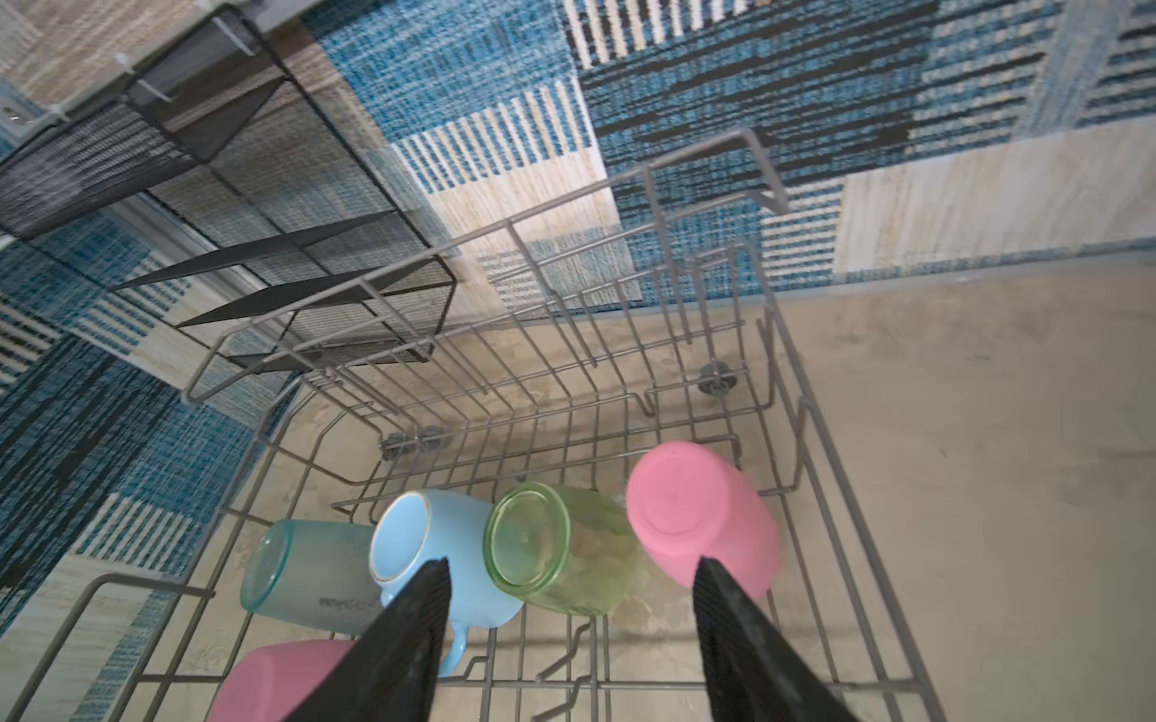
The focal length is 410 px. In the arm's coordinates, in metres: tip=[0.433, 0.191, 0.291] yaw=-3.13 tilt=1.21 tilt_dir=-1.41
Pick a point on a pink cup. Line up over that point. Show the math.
Pink cup: pixel (696, 509)
Spot straight below the gripper: (709, 683)
Gap right in the image ~ 0.024 m, after correcting for the viewing angle (in raw pixels, the point is left of the landing spot)
Gap up in the image ~ 0.058 m
Image right, in the arm's axes = (cos(yaw), sin(yaw)) = (cos(-3.13), sin(-3.13)) = (-1.000, -0.012)
Image up, in the arm's axes = (-sin(yaw), cos(yaw)) = (0.012, -1.000)
Move = gap right * image right + gap up * image up = 0.024 * (-1.000, -0.012) + 0.058 * (0.012, -1.000) = (-0.023, -0.058) m
Target = tip + move = (0.433, 0.191) + (-0.023, -0.058) = (0.410, 0.133) m
Length of the move = sqrt((-0.023)**2 + (-0.058)**2) = 0.062 m
Lined up to begin with (within 0.02 m)? 0.062 >= 0.02, so no
